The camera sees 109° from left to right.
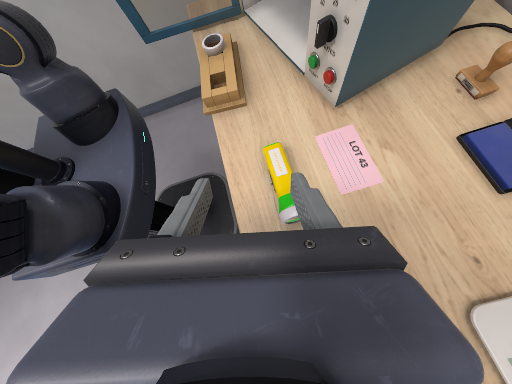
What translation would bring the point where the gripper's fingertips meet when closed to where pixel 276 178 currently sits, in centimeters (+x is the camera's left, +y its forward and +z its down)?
(-4.0, 14.9, -1.7)

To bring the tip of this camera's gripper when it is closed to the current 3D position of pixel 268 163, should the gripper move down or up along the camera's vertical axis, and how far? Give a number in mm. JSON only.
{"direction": "up", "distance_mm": 45}

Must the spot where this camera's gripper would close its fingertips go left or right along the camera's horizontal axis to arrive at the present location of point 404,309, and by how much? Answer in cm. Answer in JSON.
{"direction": "right", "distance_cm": 4.4}

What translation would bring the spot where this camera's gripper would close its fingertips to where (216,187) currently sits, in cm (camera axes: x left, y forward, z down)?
(23.1, 92.4, -2.1)

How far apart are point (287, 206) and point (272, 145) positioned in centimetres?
12.3

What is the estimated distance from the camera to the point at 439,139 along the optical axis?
0.320m

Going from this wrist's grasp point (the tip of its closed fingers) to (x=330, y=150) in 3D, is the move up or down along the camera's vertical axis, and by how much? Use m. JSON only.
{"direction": "up", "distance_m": 0.073}

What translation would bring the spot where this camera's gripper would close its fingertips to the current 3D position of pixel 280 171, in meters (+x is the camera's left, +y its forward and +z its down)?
(-0.047, 0.151, -0.029)

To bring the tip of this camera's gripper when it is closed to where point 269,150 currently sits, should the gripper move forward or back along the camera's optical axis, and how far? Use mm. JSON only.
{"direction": "forward", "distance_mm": 171}

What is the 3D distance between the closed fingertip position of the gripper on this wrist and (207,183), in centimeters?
3.7

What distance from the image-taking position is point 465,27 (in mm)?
372

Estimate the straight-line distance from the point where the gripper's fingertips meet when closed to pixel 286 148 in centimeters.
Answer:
22.7

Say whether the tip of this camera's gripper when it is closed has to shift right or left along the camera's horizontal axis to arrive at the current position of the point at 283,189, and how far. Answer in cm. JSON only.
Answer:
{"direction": "right", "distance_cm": 5.0}

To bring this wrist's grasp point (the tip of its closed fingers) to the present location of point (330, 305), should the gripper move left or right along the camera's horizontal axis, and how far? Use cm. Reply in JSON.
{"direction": "right", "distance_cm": 2.5}

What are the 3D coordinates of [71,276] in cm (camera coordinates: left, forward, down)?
(136.7, 135.3, 62.6)

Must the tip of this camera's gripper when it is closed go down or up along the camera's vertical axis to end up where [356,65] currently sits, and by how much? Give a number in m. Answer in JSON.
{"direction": "up", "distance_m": 0.195}

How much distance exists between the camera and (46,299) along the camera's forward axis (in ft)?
4.370

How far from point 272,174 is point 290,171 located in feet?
0.102

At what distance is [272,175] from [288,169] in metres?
0.029

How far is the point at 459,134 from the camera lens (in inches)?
12.49
